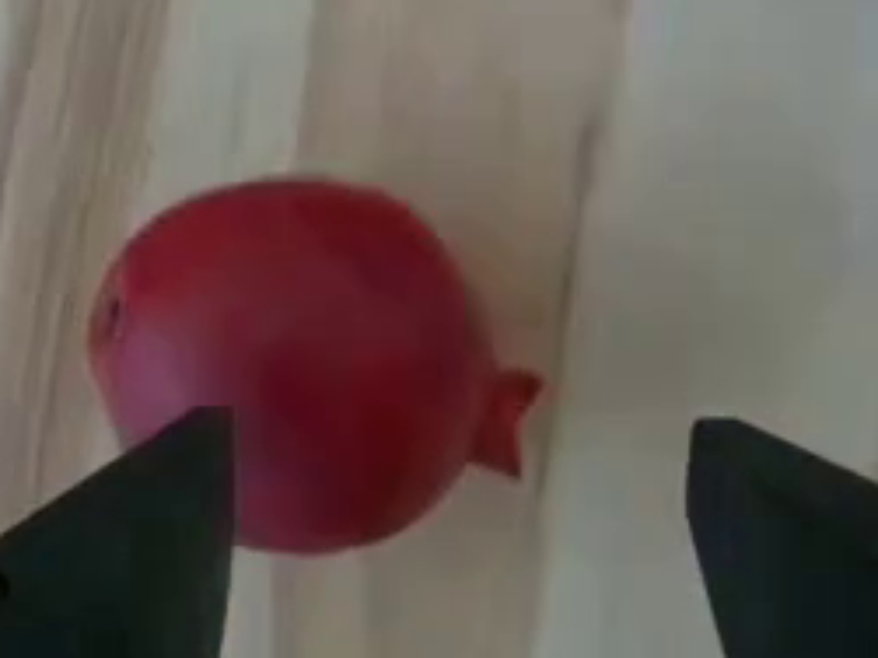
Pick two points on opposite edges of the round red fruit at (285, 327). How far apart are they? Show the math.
Physical span ≈ 4.5 cm
Edges: (217, 190), (391, 537)
Span in the image = √((391 - 217)² + (537 - 190)²) = 388 px
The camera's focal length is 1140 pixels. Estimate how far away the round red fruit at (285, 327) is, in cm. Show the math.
Distance = focal length × physical span / span in the image = 1140 × 4.5 / 388 = 13.2 cm
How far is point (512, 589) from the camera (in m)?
0.163
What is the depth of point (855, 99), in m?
0.155
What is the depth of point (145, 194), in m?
0.160
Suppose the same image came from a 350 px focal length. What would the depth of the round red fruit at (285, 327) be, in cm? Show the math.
Distance = focal length × physical span / span in the image = 350 × 4.5 / 388 = 4.1 cm
